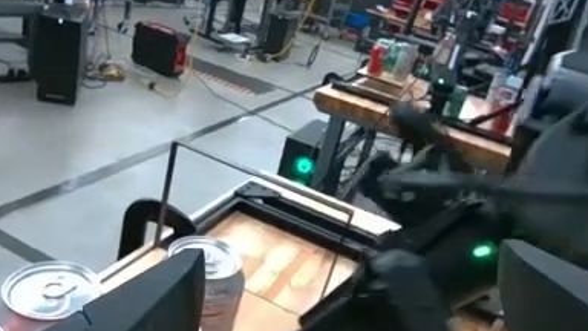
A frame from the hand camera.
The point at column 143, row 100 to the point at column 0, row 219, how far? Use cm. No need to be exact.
205 centimetres
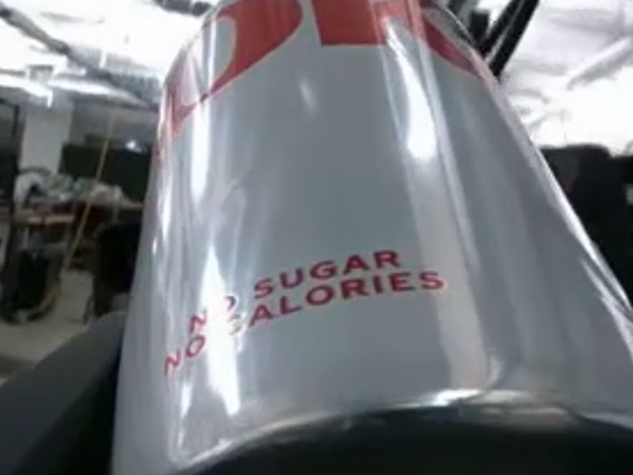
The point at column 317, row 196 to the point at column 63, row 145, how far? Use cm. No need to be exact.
601 centimetres
